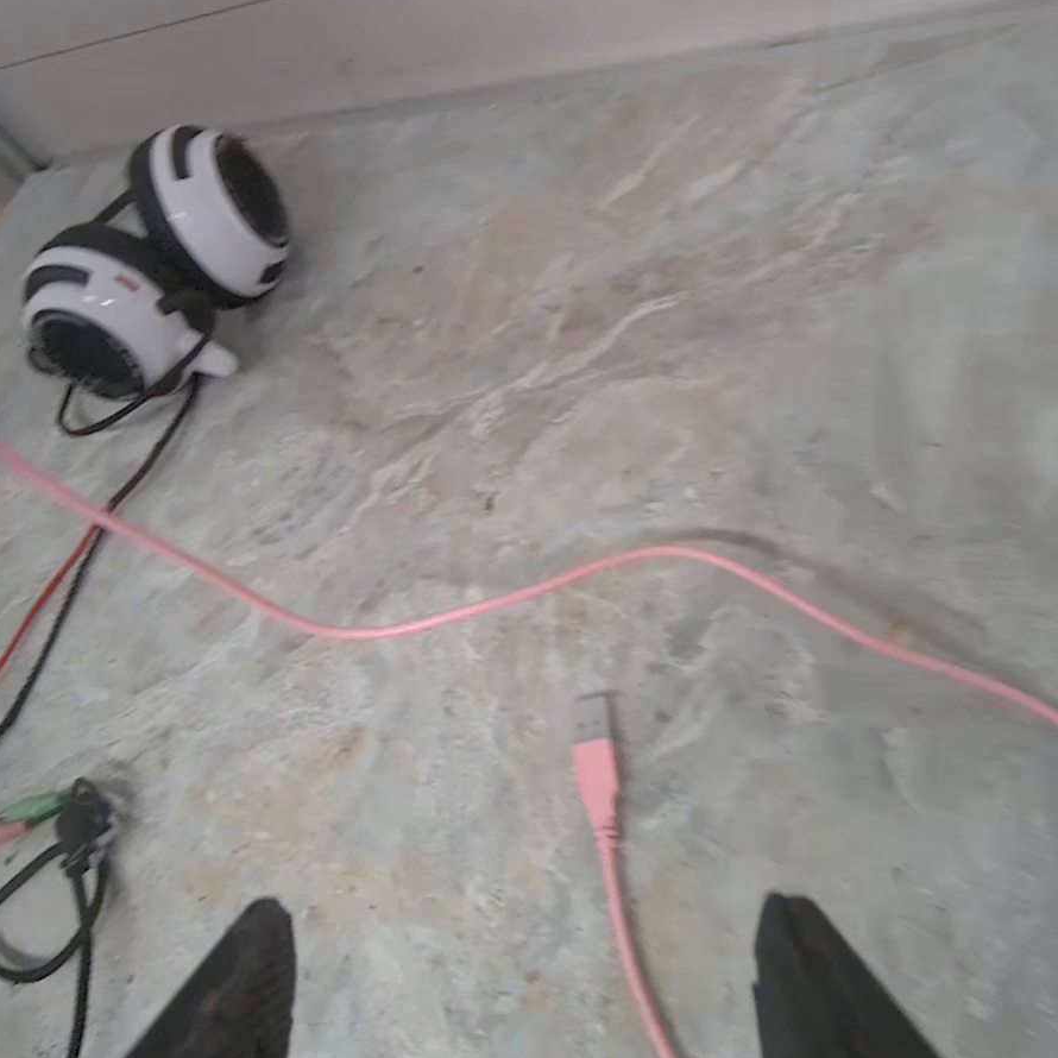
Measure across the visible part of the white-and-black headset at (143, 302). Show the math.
Physical size ≈ 16.2 cm
Edges: (70, 380), (266, 171)
Apparent size = √((266 − 70)² + (380 − 171)²) = 287 px
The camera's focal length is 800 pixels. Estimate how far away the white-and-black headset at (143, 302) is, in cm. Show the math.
Distance from the camera = focal length × physical size / apparent size = 800 × 16.2 / 287 = 45.2 cm
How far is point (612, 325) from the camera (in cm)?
39.5
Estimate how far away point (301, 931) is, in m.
0.31
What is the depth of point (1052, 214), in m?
0.34
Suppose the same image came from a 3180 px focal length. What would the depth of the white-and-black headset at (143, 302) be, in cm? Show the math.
Distance from the camera = focal length × physical size / apparent size = 3180 × 16.2 / 287 = 179.5 cm
